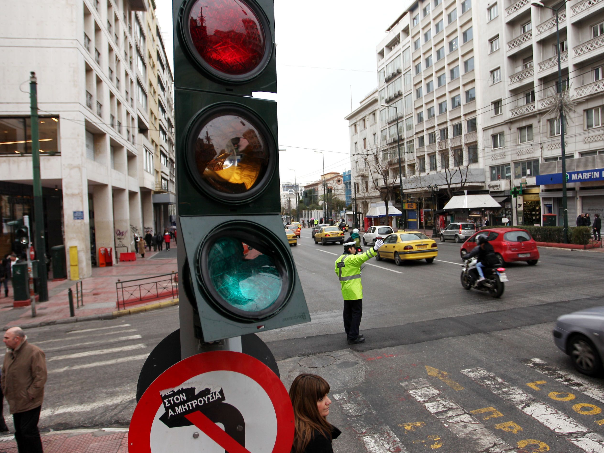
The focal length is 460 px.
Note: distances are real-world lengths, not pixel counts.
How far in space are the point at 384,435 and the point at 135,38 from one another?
4178 centimetres

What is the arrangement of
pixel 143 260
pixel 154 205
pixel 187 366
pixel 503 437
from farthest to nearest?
1. pixel 154 205
2. pixel 143 260
3. pixel 503 437
4. pixel 187 366

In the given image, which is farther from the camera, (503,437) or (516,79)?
(516,79)

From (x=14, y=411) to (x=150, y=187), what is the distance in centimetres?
3942

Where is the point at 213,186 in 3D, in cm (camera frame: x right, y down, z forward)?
(-34, -15, 175)

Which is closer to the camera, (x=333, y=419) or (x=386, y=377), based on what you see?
(x=333, y=419)

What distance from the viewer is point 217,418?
1755mm

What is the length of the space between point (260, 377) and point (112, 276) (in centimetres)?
2300

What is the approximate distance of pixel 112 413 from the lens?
5.92m

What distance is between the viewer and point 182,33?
5.99ft

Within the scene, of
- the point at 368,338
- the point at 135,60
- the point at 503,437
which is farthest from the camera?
the point at 135,60

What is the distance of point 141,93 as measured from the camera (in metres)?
41.6

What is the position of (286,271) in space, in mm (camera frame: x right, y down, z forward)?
(-59, 167, 1681)

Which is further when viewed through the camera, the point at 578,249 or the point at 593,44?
the point at 593,44

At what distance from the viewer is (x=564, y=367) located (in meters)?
6.87

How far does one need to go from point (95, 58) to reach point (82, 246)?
11.2 metres

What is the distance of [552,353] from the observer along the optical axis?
24.7 ft

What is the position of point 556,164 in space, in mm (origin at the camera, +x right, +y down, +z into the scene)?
(19421, -4708, 37044)

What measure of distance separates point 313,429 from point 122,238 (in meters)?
32.6

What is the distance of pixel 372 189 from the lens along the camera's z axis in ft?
238

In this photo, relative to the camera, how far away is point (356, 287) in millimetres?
8300

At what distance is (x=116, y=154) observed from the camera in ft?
106

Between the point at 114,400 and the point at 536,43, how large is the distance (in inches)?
1701
